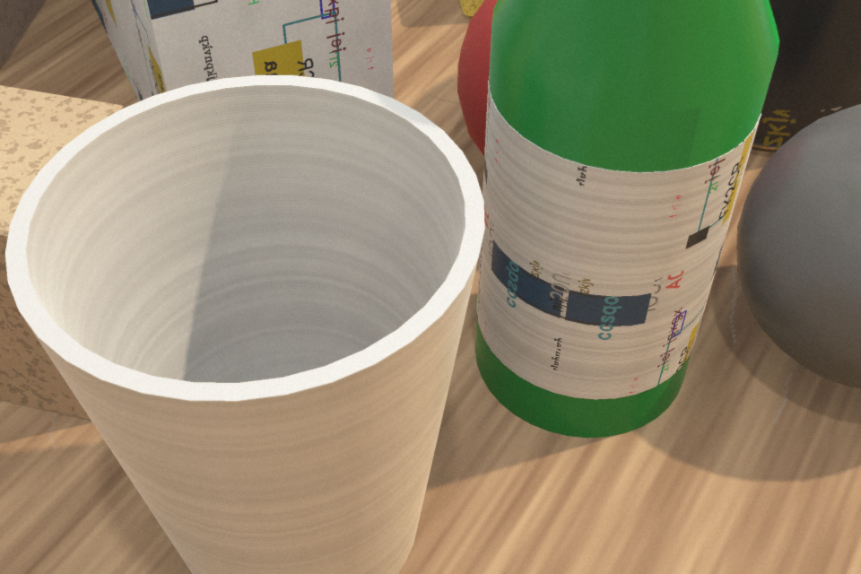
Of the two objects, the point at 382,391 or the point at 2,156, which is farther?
the point at 2,156

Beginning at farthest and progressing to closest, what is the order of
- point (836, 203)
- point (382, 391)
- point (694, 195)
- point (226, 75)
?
point (226, 75)
point (836, 203)
point (694, 195)
point (382, 391)

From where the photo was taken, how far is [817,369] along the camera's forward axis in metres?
0.235

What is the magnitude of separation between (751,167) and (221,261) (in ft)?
0.575

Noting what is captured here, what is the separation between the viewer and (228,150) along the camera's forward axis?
193mm

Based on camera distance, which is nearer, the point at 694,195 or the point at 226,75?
the point at 694,195

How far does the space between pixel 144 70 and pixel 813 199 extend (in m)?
0.181

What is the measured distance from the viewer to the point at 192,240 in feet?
0.658

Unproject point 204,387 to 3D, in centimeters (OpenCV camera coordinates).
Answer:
(-3.0, 1.3, 13.9)

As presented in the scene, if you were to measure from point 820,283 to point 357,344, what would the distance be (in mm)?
98

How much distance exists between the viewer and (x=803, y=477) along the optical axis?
0.235 metres

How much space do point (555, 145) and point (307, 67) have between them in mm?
109

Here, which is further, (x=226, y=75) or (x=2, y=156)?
(x=226, y=75)

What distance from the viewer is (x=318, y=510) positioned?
6.65 inches

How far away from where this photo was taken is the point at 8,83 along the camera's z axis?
0.339 meters

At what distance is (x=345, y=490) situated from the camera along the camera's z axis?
167 mm

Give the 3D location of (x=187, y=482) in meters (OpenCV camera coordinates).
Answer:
(-0.037, 0.030, 0.159)

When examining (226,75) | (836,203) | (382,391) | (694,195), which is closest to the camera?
(382,391)

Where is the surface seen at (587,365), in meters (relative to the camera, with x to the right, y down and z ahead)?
(0.034, 0.017, 0.223)

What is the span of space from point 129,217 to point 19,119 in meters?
0.058

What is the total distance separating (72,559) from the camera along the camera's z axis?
221 mm

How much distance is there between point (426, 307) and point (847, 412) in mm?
144

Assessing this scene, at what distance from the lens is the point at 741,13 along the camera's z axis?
0.173 meters
